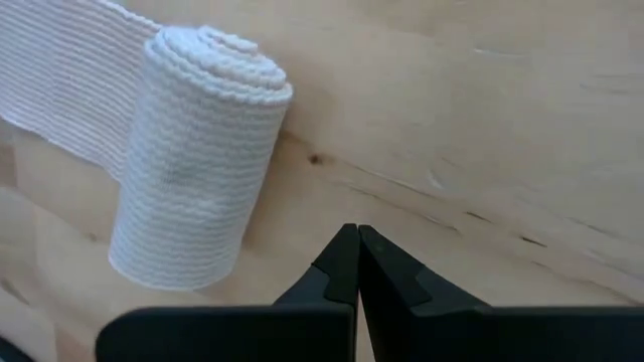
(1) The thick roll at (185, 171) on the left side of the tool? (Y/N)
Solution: Y
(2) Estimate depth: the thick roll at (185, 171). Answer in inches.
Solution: 4.2 inches
